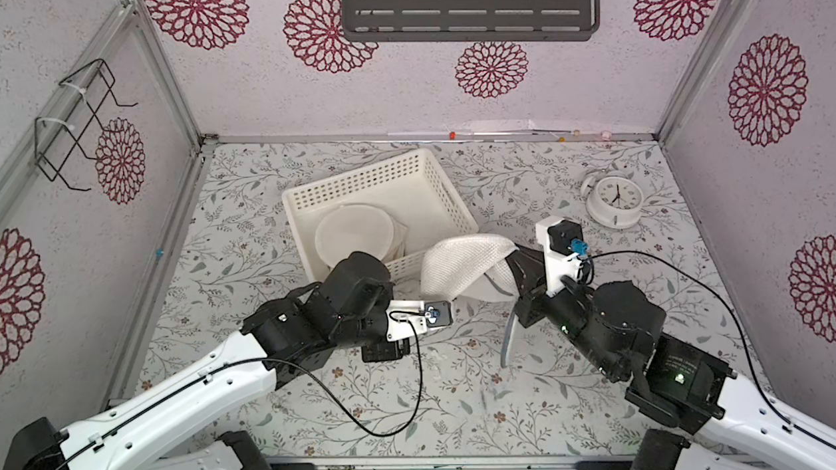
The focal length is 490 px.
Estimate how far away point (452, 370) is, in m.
0.877
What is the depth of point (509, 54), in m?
1.128
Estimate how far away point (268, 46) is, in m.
1.084
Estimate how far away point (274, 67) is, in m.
1.126
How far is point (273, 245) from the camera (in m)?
1.042
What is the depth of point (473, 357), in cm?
89.2
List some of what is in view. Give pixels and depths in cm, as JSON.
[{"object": "white round alarm clock", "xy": [614, 201], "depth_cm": 105.6}]
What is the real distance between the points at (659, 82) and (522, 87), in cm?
32.1
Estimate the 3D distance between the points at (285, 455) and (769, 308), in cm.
91.4
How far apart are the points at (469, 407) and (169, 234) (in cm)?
74.6
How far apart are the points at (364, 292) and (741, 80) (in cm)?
91.2
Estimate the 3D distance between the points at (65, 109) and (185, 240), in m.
0.376
